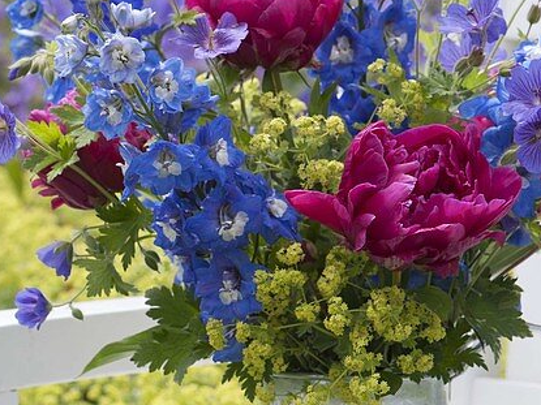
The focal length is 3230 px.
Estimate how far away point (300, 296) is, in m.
1.71
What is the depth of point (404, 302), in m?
1.71
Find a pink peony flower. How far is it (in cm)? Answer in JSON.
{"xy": [415, 195], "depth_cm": 167.8}
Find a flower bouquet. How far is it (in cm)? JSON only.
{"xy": [323, 172], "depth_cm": 168.3}
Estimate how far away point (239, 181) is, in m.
1.69
